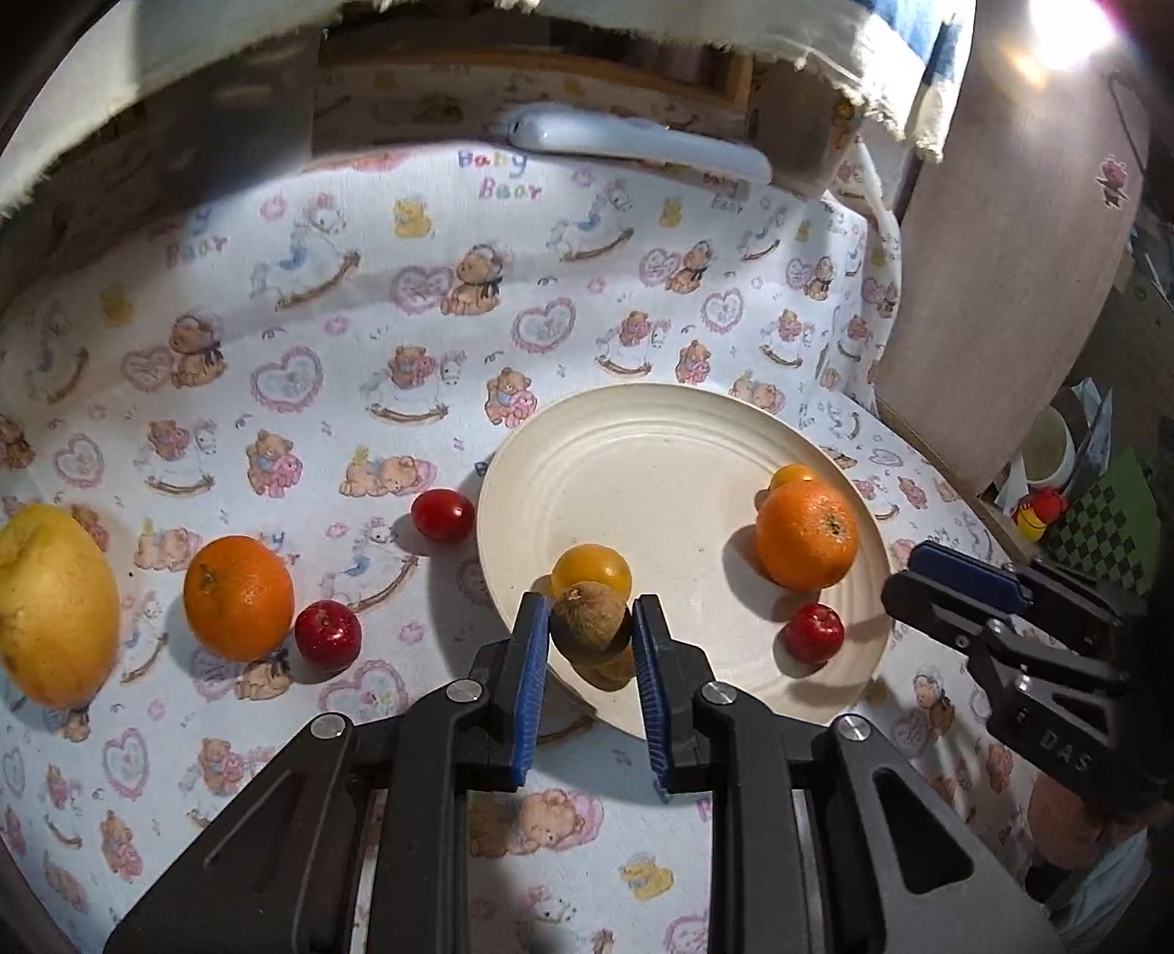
Prompt: Does the small brown round fruit near (588,617) have a width larger than 5 cm? Write 1 for yes and 0 for no.
Response: 0

Prompt: Any idea how far the small brown round fruit near (588,617) is from the plate near (654,472)?
Response: 12.6 cm

Prompt: What's the distance from my viewpoint to the small brown round fruit near (588,617)?
Response: 11.5 cm

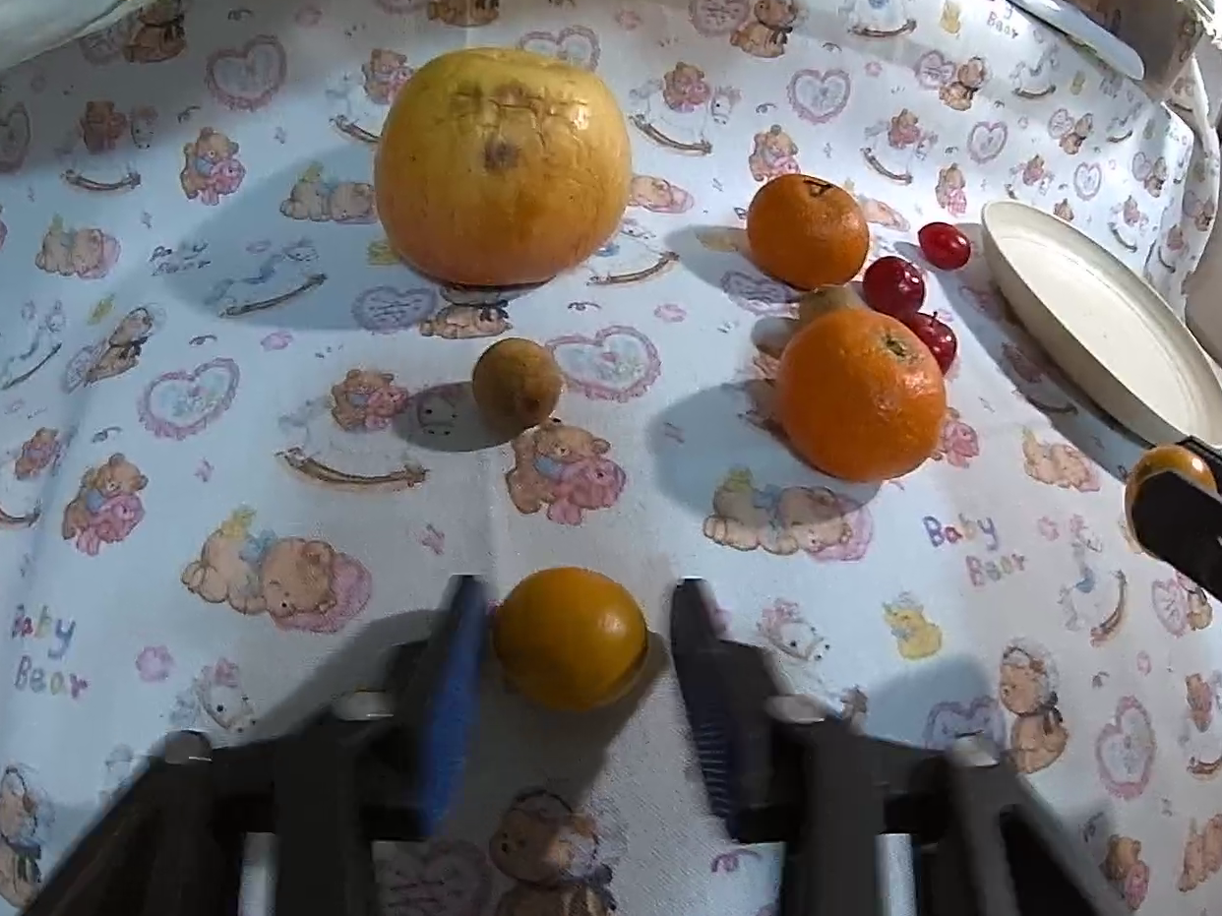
Prompt: Does the small brown fruit near (517,382) have a width larger than 5 cm? Write 1 for yes and 0 for no.
Response: 0

Prompt: Any idea how far the small round orange fruit near (807,226) is from the bear-print cloth near (178,351)?
Response: 22.7 cm

Prompt: What's the distance from my viewpoint to the bear-print cloth?
Response: 17.4 cm

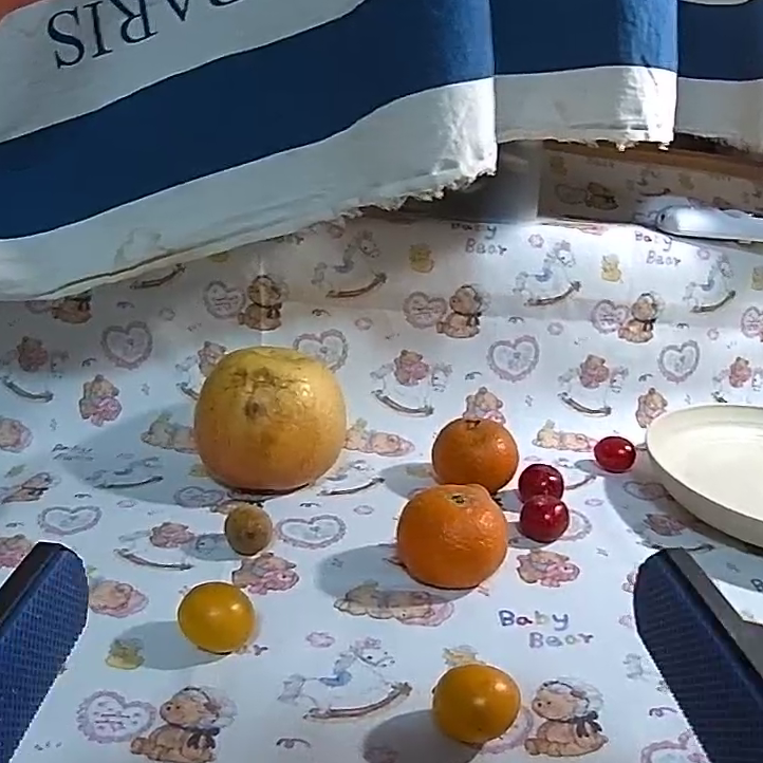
Prompt: Does the small round orange fruit near (450,535) have a width larger than 8 cm? Write 1 for yes and 0 for no.
Response: 0

Prompt: Any idea how far the small brown fruit near (244,525) is from the large yellow grapefruit near (267,411)?
Response: 6.5 cm

Prompt: What's the distance from my viewpoint to the small round orange fruit near (450,535)?
Response: 26.6 cm

